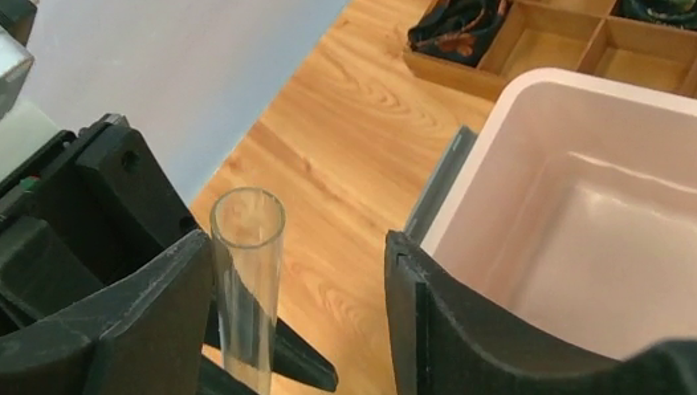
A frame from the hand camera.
Operator: How far does the camera sit from point (x=571, y=35), in cm?
Robot: Roughly 55.7cm from the viewpoint.
Operator: Taking depth into account, what's the distance between point (x=439, y=48) and point (x=278, y=362), in cm?
Robot: Estimated: 41.7cm.
Operator: how far is it point (x=47, y=151) to point (x=76, y=390)
In cm, please.
Robot: ~14.9cm
Operator: Looking at this photo, what's the depth of point (x=76, y=390), in cm?
Robot: 6.4cm, roughly.
Operator: What is the depth separation between point (x=278, y=362) and point (x=439, y=48), the farther of the two, in cm?
Robot: 34.3cm, approximately.
Operator: Can you tell how far point (x=168, y=265) is from the camera, in cm?
Robot: Approximately 11.2cm.
Operator: What's the extra depth of point (x=305, y=251) beyond point (x=47, y=151), in cm?
Robot: Close to 42.3cm.
Operator: Q: distance between point (x=168, y=265) and point (x=305, y=251), in cm?
Robot: Roughly 50.2cm.
